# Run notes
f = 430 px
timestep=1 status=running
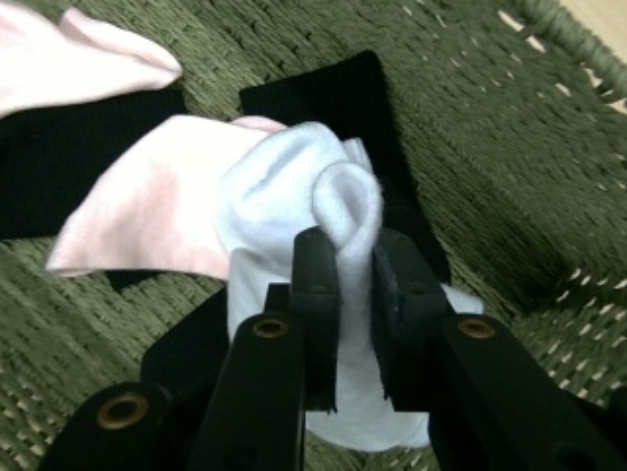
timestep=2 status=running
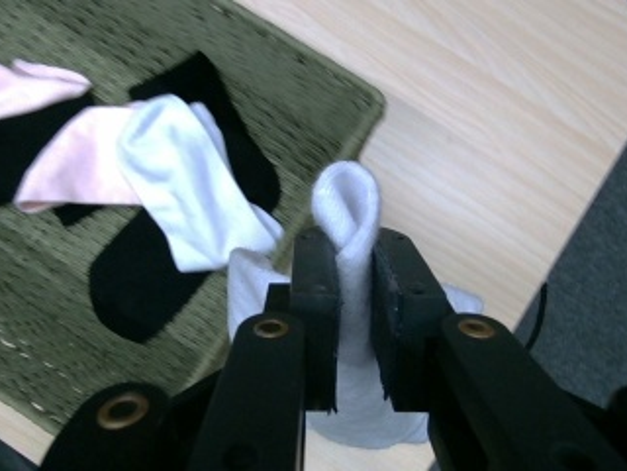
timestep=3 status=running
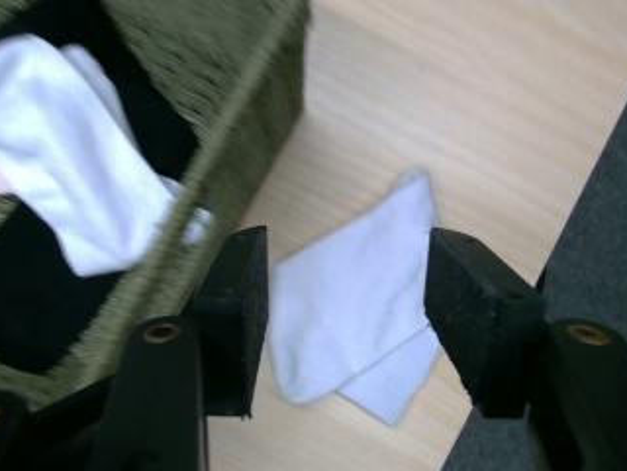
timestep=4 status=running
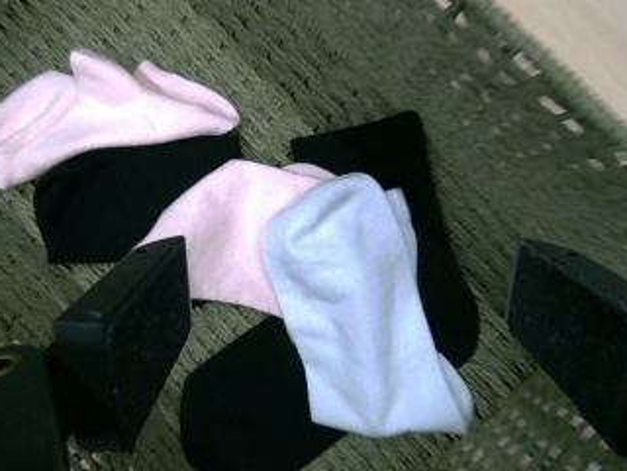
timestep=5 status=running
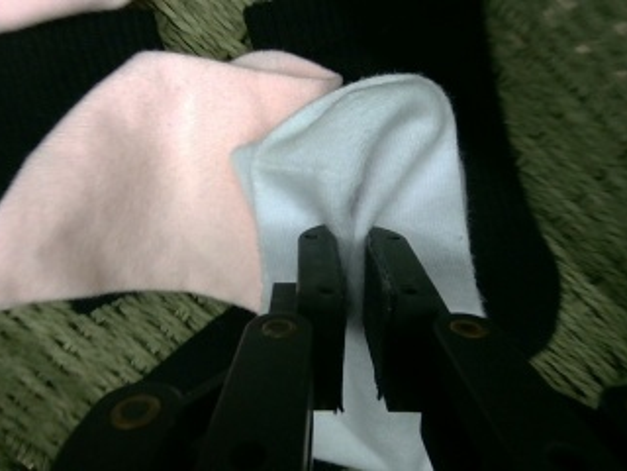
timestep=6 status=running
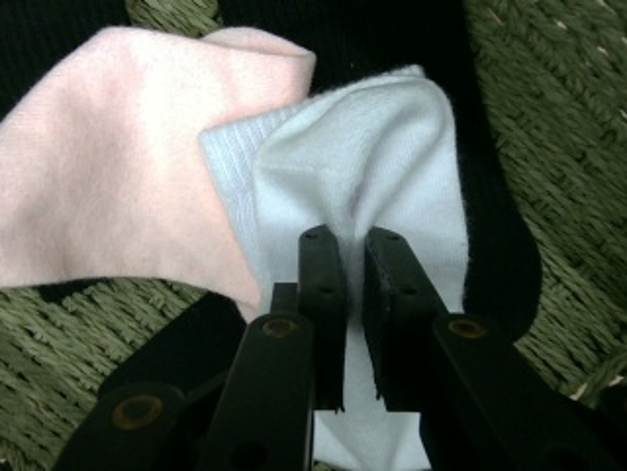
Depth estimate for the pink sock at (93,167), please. about 12.8 cm
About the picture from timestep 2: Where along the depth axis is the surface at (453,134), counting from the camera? about 36.1 cm
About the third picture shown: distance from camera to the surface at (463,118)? about 27.2 cm
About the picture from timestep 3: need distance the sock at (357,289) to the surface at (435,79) about 14.3 cm
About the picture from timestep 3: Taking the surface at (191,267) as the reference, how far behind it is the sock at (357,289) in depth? about 7.1 cm
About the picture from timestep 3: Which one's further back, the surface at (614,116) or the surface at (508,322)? the surface at (614,116)
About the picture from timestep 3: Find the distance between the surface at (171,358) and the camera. about 6.4 cm
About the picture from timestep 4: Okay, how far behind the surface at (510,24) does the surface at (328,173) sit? about 10.5 cm
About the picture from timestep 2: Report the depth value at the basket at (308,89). about 28.1 cm
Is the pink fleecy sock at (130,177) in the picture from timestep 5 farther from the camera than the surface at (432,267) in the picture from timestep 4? no
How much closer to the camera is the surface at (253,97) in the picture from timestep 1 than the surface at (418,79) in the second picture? 14.6 cm
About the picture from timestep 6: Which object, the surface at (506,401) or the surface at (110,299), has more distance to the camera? the surface at (110,299)
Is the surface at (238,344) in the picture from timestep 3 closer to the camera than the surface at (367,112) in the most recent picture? yes
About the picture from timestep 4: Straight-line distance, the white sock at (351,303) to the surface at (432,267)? about 5.5 cm
